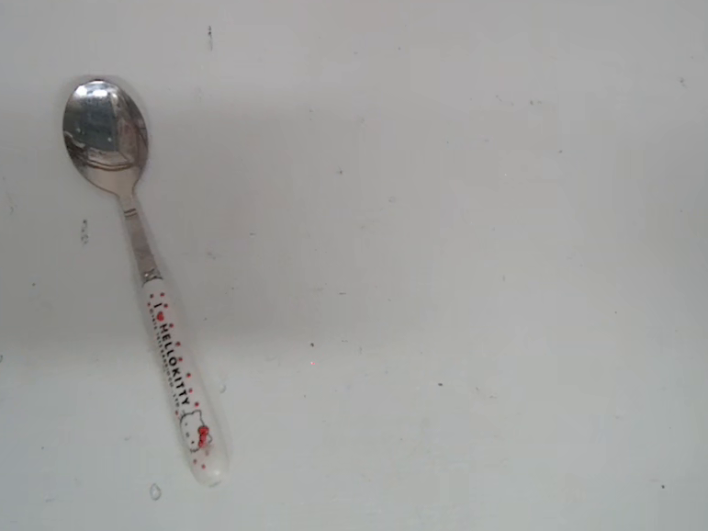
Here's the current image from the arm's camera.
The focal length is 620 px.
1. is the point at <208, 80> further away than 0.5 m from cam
Nope
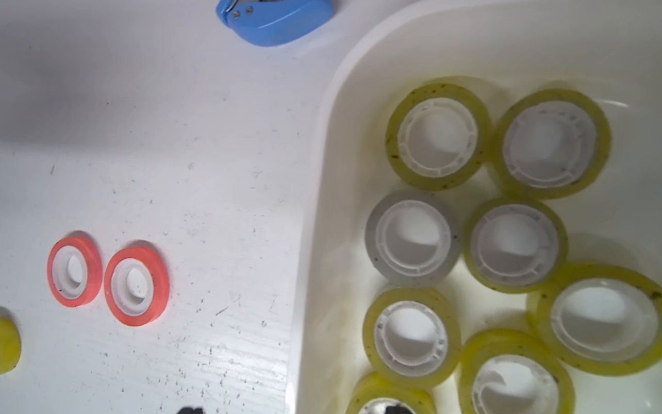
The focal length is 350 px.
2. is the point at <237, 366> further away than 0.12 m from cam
Yep
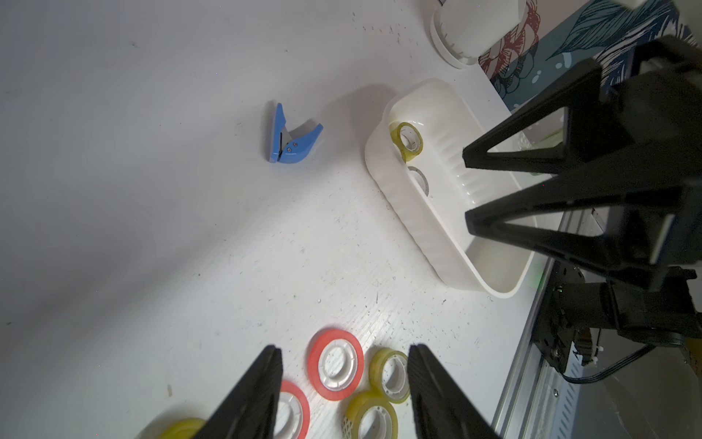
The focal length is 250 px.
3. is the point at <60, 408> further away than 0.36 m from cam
Nope
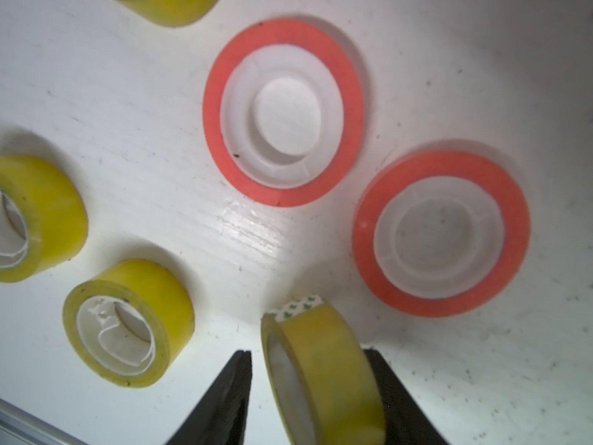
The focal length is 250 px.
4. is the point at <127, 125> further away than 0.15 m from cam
Nope
